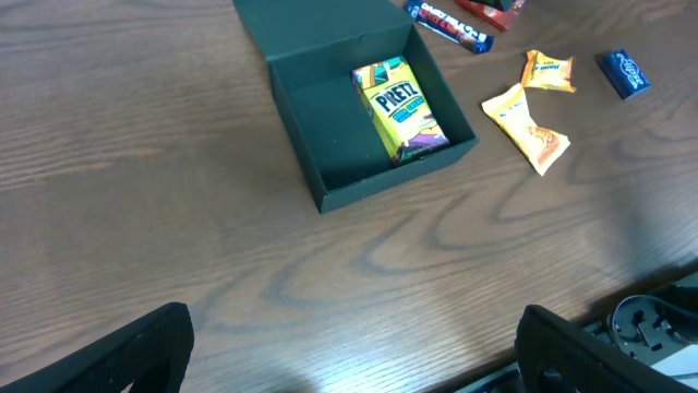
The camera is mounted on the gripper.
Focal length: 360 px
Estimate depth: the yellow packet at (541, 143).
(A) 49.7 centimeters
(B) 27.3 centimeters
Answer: (A)
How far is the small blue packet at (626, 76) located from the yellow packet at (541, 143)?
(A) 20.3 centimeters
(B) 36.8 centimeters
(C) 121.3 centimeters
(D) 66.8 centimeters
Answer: (A)
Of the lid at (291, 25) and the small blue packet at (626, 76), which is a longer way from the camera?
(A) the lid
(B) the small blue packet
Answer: (B)
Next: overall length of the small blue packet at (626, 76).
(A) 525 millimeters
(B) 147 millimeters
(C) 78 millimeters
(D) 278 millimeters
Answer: (C)
